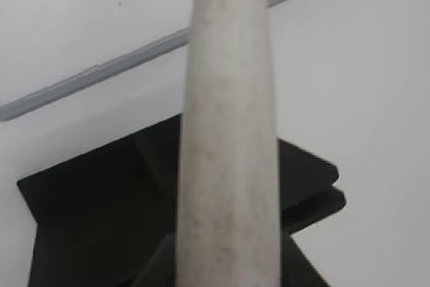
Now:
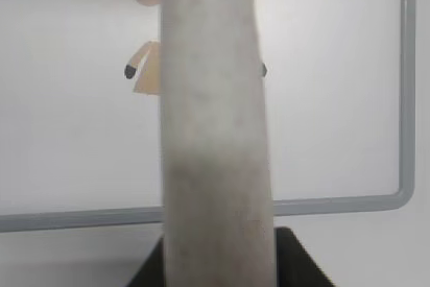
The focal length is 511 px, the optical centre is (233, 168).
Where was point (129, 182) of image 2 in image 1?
[99, 40]
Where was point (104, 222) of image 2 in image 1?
[93, 79]
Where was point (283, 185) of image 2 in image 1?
hidden
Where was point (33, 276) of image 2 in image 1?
[57, 139]
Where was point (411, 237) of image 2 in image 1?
[321, 10]
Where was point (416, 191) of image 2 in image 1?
out of view
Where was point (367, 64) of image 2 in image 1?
out of view
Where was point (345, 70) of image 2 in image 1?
out of view
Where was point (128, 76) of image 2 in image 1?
out of view
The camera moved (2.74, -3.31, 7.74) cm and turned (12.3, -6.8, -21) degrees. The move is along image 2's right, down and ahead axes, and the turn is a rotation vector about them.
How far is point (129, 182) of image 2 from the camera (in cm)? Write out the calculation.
Match in image 1: (99, 40)
Lens distortion: small
Without the rotation = (99, 40) rotated by (-12.3, 6.8, 21) degrees = (197, 125)
Disparity in x = 197 - 129 = 68 px
Pixels from centre = 197 - 233 = -36 px
Depth = (focal length * move right - pixels from centre * move ahead) / disparity = (511 * 2.74 - (-36) * 7.74) / 68 = (1400.14 - (-278.64)) / 68 = 1678.78 / 68 = 24.7 cm
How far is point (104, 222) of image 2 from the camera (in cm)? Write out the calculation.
Match in image 1: (93, 79)
Lens distortion: small
Without the rotation = (93, 79) rotated by (-12.3, 6.8, 21) degrees = (177, 157)
Disparity in x = 177 - 104 = 73 px
Pixels from centre = 177 - 233 = -56 px
Depth = (focal length * move right - pixels from centre * move ahead) / disparity = (511 * 2.74 - (-56) * 7.74) / 73 = (1400.14 - (-433.44)) / 73 = 1833.58 / 73 = 25.1 cm
